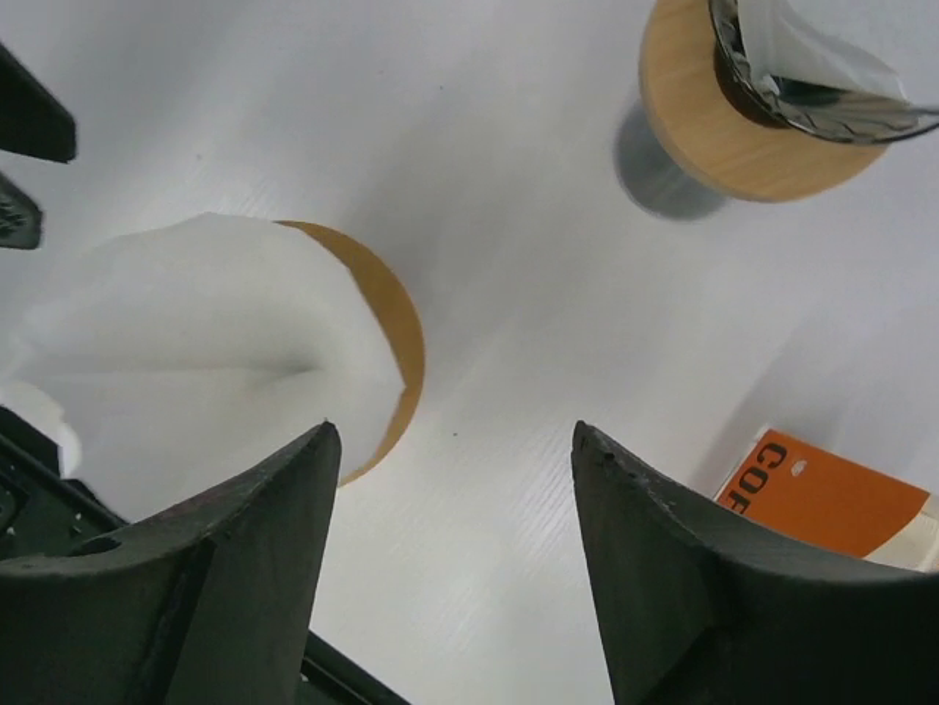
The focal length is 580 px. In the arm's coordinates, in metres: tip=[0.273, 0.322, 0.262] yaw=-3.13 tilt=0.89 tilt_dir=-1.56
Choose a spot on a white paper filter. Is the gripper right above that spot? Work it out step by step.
White paper filter: pixel (194, 344)
Going straight down, the gripper lands at: (457, 391)
Error right in the image ≈ -0.079 m
Error up in the image ≈ 0.023 m
Image right, in the arm's axes = (cos(yaw), sin(yaw)) = (cos(-3.13), sin(-3.13)) = (-1.000, -0.012)
Image up, in the arm's axes = (-sin(yaw), cos(yaw)) = (0.012, -1.000)
Move = error right × image right + error up × image up = -0.079 × (-1.000, -0.012) + 0.023 × (0.012, -1.000) = (0.079, -0.022) m
New position = tip + move = (0.273, 0.322) + (0.079, -0.022) = (0.352, 0.300) m
Distance to move = √(0.079² + (-0.022)²) = 0.082 m
Lined up (within 0.02 m)? 0.082 ≥ 0.02, so no
